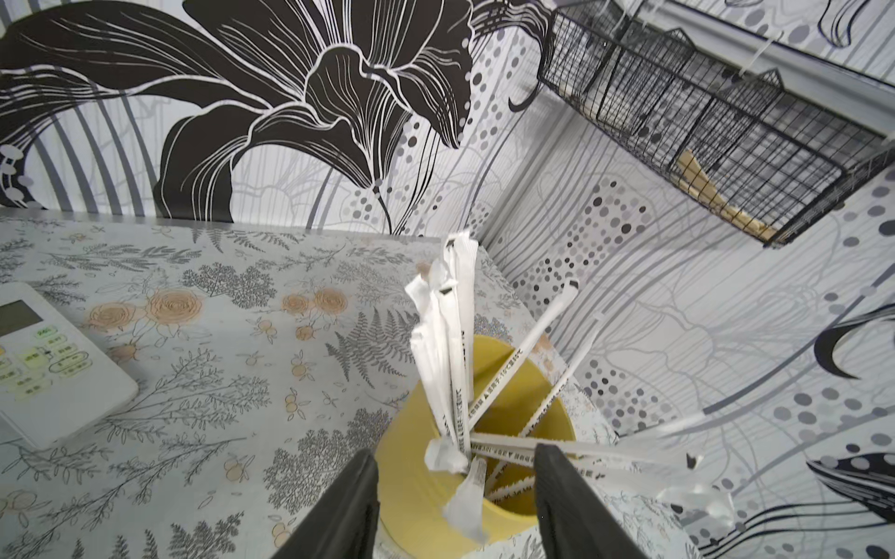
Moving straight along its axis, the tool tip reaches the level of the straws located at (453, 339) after 6.4 centimeters.
